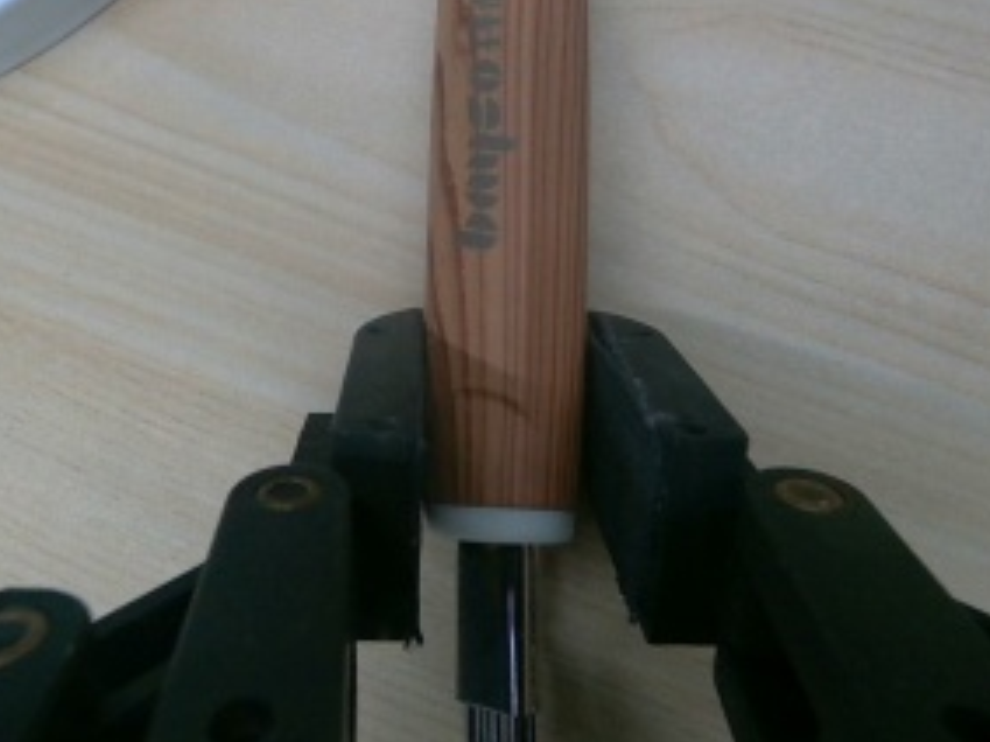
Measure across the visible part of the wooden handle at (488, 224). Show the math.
Real span ~ 1.8 cm
Endpoints: (432, 224), (585, 224)
Apparent span = 585 - 432 = 153 px
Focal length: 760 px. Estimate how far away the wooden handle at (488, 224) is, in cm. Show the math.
Depth = focal length * real span / apparent span = 760 * 1.8 / 153 = 8.9 cm
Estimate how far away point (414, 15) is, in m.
0.122
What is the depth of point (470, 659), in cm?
8.4
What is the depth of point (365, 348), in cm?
8.7
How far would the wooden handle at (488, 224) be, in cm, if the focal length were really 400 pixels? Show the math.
Depth = focal length * real span / apparent span = 400 * 1.8 / 153 = 4.7 cm
